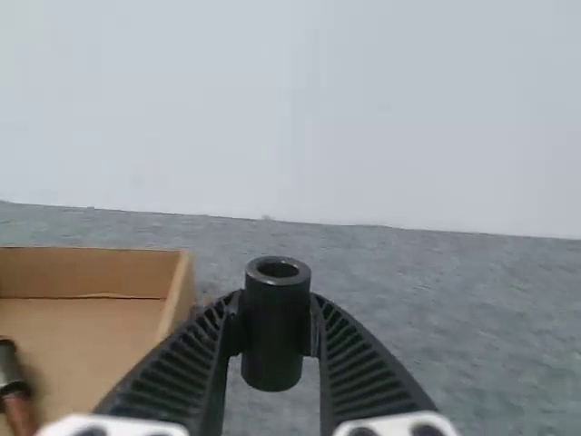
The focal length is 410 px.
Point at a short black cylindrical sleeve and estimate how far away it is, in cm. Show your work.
Pixel: (275, 350)
Opposite edges: (274, 256), (274, 391)
Span in the image = 391 - 256 = 135 px
Real span ≈ 3.8 cm
Depth = focal length * real span / span in the image = 410 * 3.8 / 135 = 11.5 cm
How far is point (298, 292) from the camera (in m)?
0.110
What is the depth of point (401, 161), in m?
0.426
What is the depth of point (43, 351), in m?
0.239
